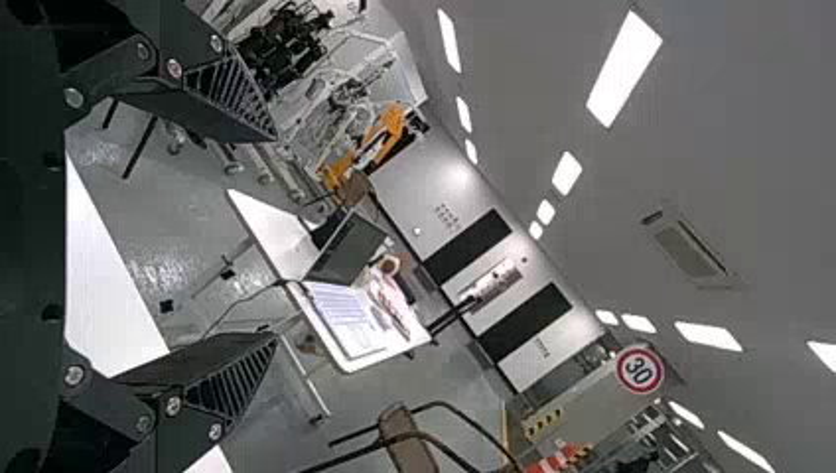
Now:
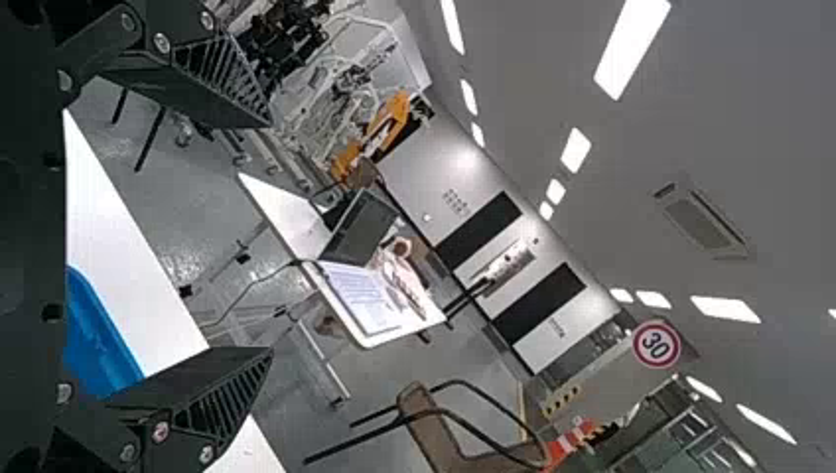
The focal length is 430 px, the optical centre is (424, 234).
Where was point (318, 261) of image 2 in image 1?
[303, 281]
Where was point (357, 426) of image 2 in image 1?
[337, 445]
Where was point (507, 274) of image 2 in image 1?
[494, 292]
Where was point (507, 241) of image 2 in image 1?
[496, 258]
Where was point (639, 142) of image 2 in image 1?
[629, 169]
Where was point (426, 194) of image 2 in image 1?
[418, 207]
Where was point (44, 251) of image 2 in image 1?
on the gripper
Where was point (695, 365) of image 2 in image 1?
[678, 390]
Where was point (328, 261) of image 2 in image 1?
[313, 280]
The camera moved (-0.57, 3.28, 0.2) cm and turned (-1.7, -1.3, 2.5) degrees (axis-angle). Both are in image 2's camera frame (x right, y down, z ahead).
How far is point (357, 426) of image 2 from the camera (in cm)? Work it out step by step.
Same point in image 1: (337, 445)
Lens distortion: small
Corrected for the turn = (337, 445) rotated by (1.7, 1.3, -2.5) degrees = (357, 432)
Disparity in y = 432 - 426 = 6 px, too small to triangulate
Estimated depth: about 223.6 cm
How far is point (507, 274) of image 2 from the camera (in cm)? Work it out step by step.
Same point in image 1: (494, 292)
Lens distortion: small
Corrected for the turn = (494, 292) rotated by (1.7, 1.3, -2.5) degrees = (506, 276)
Disparity in y = 276 - 274 = 2 px, too small to triangulate
Estimated depth: about 998.6 cm
